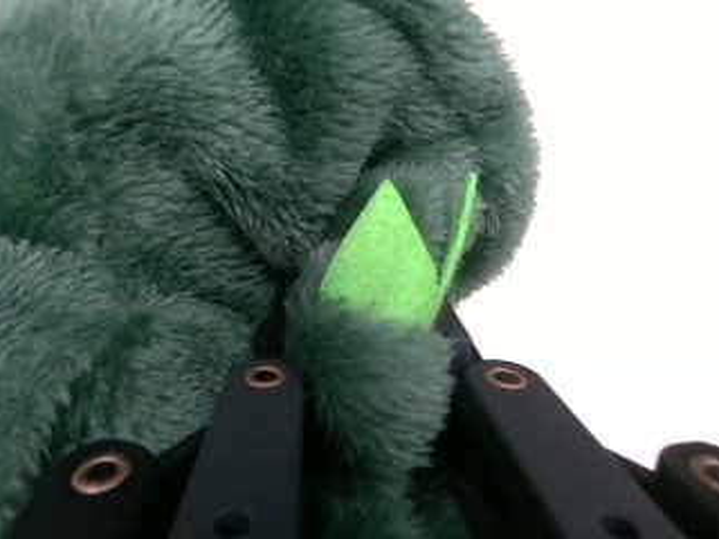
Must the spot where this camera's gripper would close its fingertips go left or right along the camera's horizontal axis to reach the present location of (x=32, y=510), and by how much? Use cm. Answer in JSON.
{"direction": "left", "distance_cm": 3.4}

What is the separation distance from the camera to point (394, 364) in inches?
2.91

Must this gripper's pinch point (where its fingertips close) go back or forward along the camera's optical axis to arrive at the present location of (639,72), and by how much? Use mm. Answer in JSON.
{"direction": "forward", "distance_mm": 37}

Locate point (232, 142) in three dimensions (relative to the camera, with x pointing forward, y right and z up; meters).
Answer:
(0.090, -0.024, 0.024)

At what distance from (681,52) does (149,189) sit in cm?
15.4

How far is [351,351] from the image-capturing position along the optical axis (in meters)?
0.076

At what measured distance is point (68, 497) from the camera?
0.168ft

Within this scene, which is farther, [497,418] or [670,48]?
[670,48]

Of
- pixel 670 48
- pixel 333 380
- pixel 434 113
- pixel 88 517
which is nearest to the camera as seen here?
pixel 88 517

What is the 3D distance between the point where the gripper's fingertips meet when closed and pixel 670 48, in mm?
122

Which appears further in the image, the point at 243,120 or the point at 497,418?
the point at 243,120

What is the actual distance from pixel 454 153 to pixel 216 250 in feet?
0.174

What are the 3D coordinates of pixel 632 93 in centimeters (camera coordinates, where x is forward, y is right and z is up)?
(15.0, 7.9, 5.2)

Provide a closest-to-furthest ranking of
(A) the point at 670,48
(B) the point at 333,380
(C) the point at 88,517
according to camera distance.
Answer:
(C) the point at 88,517, (B) the point at 333,380, (A) the point at 670,48

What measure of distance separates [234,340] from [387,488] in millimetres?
49

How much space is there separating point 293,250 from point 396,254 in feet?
0.079

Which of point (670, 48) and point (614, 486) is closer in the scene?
point (614, 486)

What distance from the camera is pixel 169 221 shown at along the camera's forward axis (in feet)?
0.316

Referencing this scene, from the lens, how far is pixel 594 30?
152 millimetres

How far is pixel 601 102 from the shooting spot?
15.1 cm

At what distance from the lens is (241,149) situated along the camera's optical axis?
0.091m

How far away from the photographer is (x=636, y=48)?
0.495 ft

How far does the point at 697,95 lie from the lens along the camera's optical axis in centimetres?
14.9

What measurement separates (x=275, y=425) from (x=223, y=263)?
0.049 metres

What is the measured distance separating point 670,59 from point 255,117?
0.423 ft

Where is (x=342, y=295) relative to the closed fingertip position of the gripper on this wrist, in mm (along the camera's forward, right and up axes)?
(-30, -1, 3)

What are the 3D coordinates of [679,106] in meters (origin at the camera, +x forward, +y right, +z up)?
(0.149, 0.092, 0.047)
